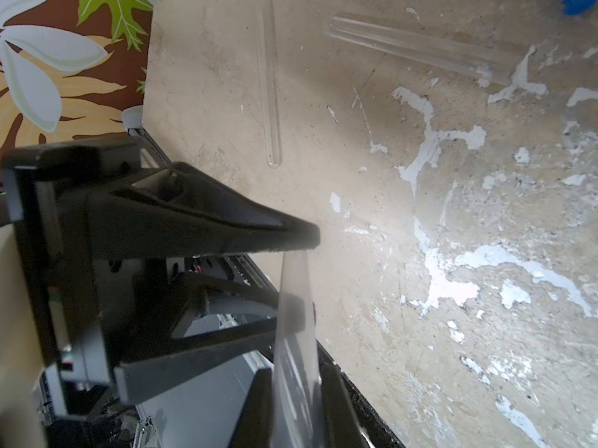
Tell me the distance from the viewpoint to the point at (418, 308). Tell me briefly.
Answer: The estimated depth of the point at (418, 308) from the camera is 24.0 cm.
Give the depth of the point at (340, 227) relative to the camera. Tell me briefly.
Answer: Along the camera's viewing axis, the point at (340, 227) is 28.0 cm out.
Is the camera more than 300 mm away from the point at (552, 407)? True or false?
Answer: False.
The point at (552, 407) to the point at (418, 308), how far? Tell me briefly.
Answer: Between the point at (552, 407) and the point at (418, 308), the distance is 8.6 cm.
